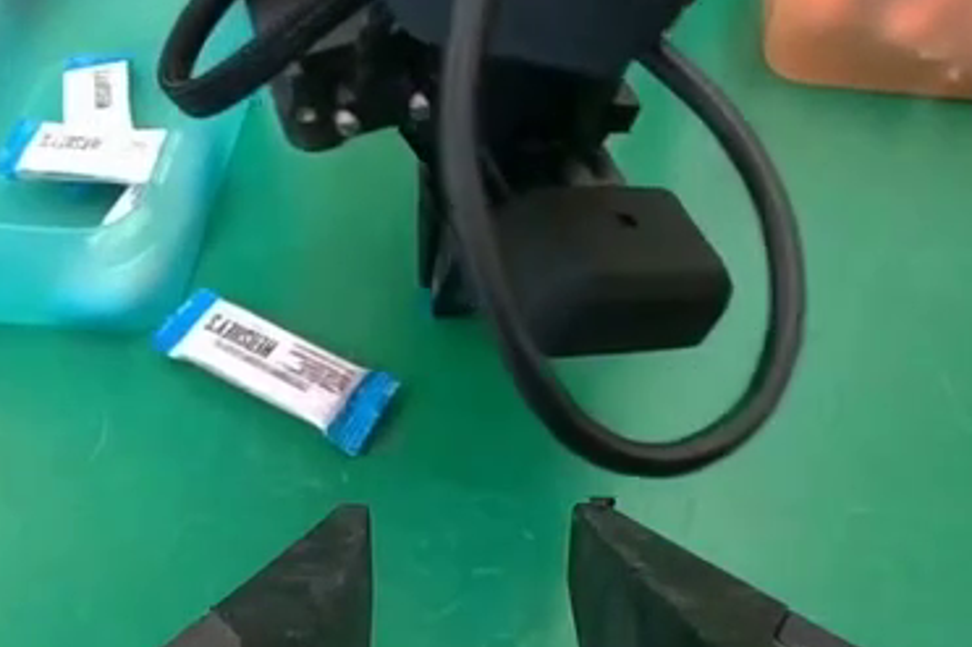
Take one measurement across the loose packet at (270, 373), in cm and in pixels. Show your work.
Real size: about 2.9 cm
Edge pixels: (258, 397), (293, 332)
Apparent size = sqrt((293 - 258)^2 + (397 - 332)^2) = 74 px
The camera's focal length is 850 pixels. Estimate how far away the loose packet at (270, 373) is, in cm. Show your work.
Depth = focal length * real size / apparent size = 850 * 2.9 / 74 = 33.3 cm
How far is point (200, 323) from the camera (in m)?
0.33
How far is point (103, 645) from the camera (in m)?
0.27
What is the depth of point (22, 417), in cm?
31.9
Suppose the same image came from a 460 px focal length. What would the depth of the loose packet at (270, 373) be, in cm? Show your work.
Depth = focal length * real size / apparent size = 460 * 2.9 / 74 = 18.0 cm
